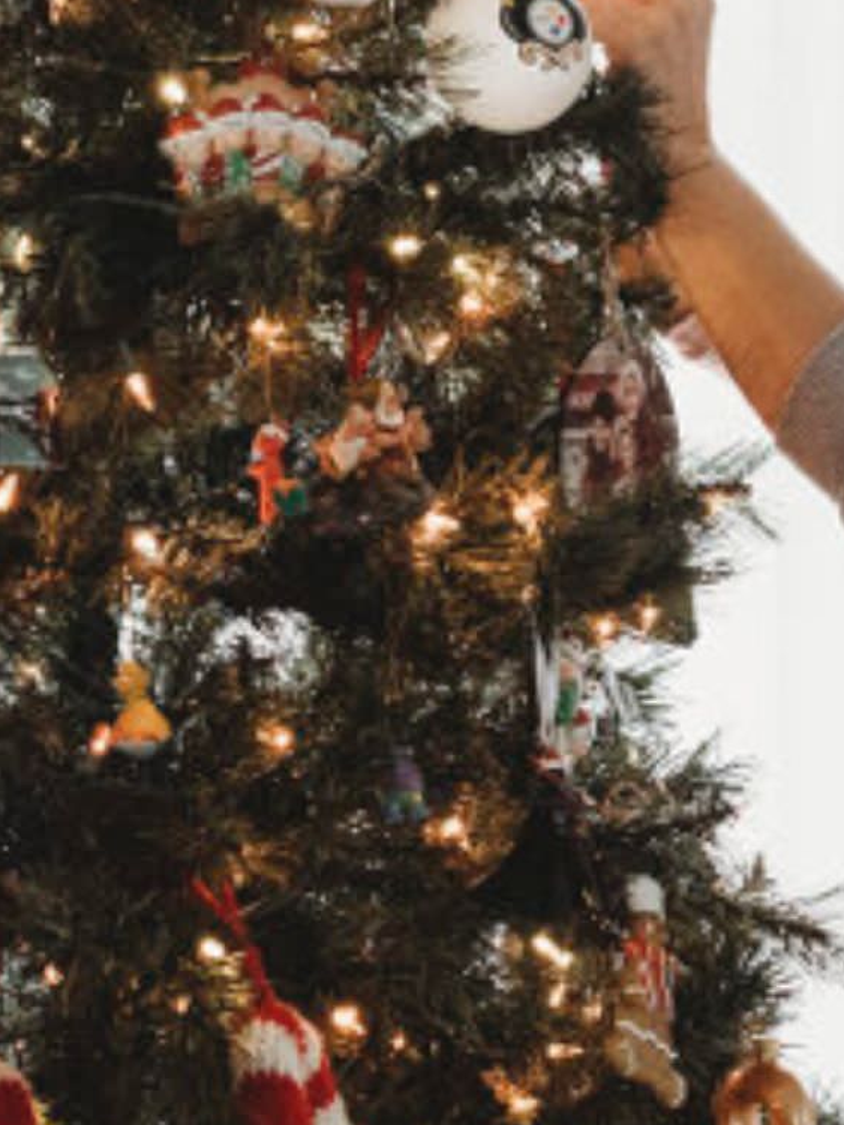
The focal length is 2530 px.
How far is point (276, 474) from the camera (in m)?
1.215
